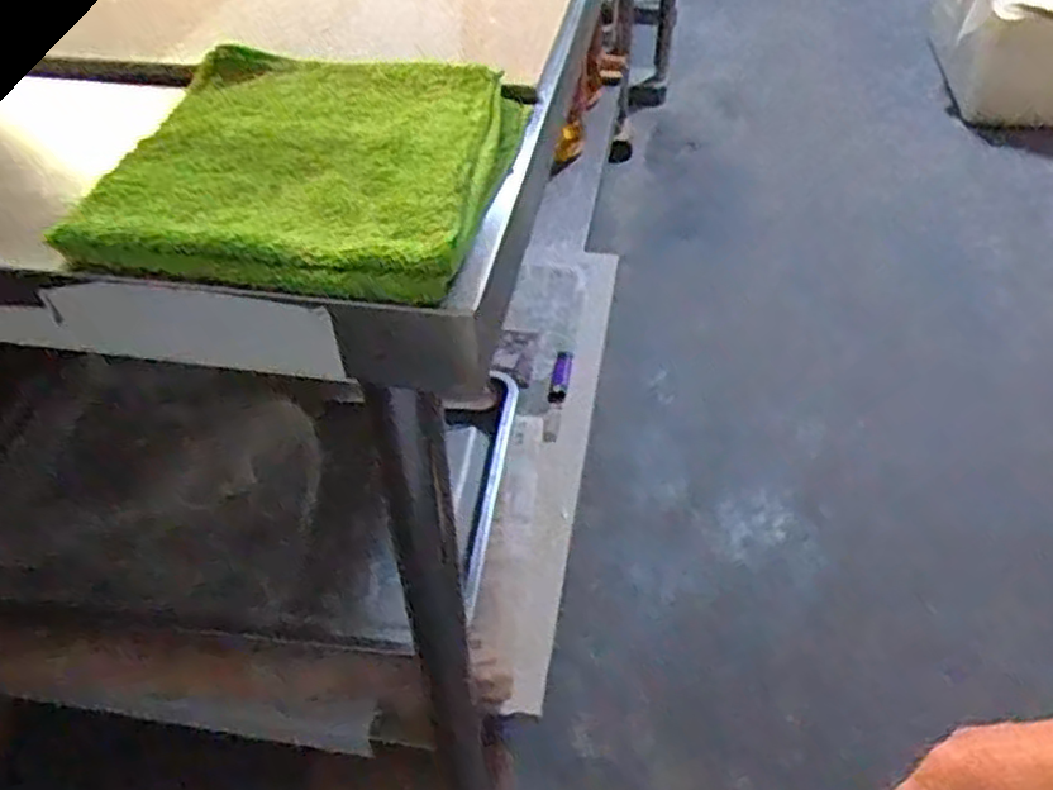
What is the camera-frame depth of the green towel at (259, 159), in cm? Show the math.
Edges: (47, 238), (529, 107)
Actual span parallel to the image plane ≈ 27.4 cm
Span in pixels = √((529 - 47)² + (238 - 107)²) = 499 px
Focal length ≈ 870 px
Depth = focal length × actual span / span in pixels = 870 × 27.4 / 499 = 47.8 cm
